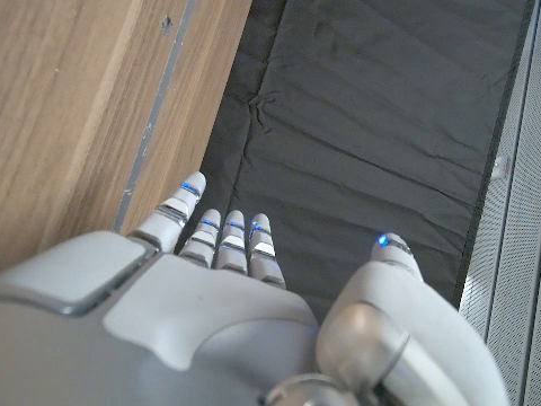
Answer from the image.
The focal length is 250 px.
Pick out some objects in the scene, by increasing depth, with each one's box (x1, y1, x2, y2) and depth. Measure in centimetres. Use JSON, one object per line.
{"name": "brown wooden panel", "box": [123, 0, 251, 231], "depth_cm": 34.8}
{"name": "black fabric sheet", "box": [193, 0, 527, 318], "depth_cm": 70.9}
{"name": "gray perforated metal panel", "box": [459, 2, 540, 337], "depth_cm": 146.0}

